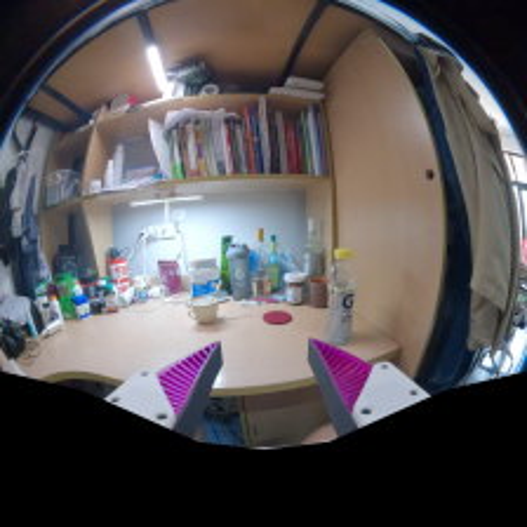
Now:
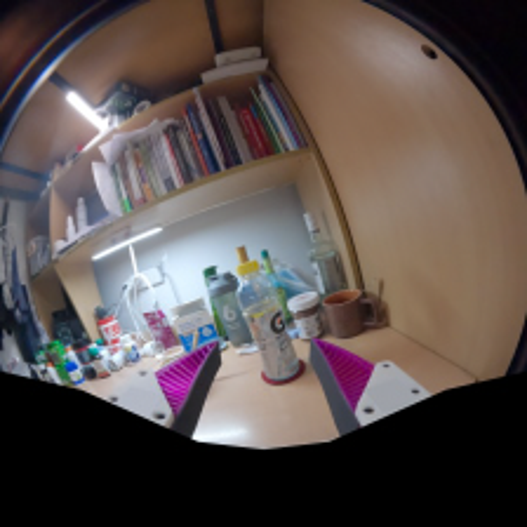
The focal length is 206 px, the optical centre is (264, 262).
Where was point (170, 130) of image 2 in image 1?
[231, 122]
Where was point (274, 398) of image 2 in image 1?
[274, 331]
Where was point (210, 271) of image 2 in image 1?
[227, 239]
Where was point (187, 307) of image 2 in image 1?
[203, 262]
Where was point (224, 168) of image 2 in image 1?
[268, 172]
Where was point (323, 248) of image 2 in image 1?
[315, 245]
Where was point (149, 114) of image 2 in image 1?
[216, 99]
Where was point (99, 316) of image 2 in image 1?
[112, 256]
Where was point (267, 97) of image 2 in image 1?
[311, 125]
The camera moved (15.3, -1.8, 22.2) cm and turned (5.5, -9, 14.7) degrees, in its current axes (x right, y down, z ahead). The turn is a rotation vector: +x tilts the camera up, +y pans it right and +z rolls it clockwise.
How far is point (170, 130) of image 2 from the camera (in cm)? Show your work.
In image 1: (231, 122)
Lens distortion: too large to triangulate
Depth by eye ≈ 51.3 cm
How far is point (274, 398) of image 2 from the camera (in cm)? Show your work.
In image 1: (274, 331)
Lens distortion: too large to triangulate
Depth by eye ≈ 31.0 cm
